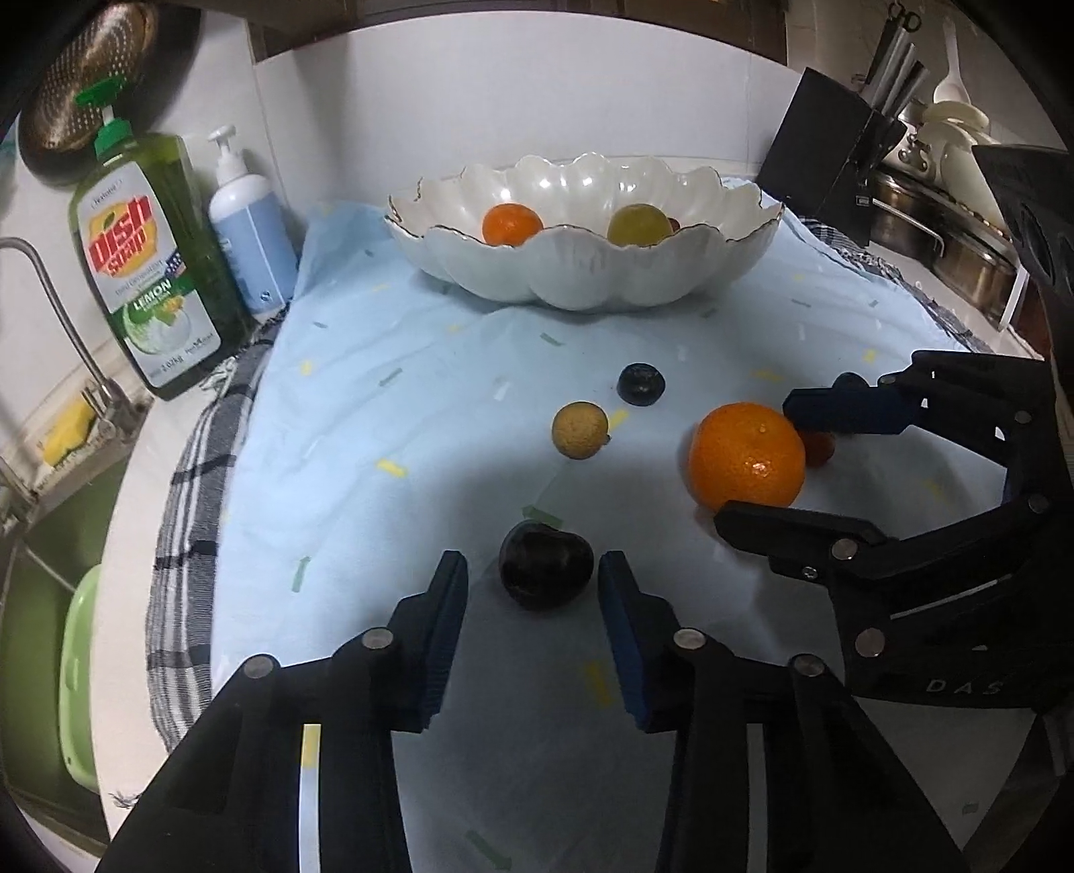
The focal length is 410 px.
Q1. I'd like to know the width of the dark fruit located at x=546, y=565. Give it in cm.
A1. 2.8 centimeters.

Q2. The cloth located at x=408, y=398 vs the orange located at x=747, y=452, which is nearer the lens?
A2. The orange.

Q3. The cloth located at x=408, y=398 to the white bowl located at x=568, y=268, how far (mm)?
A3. 100 millimeters.

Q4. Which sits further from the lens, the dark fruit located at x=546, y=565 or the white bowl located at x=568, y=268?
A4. The white bowl.

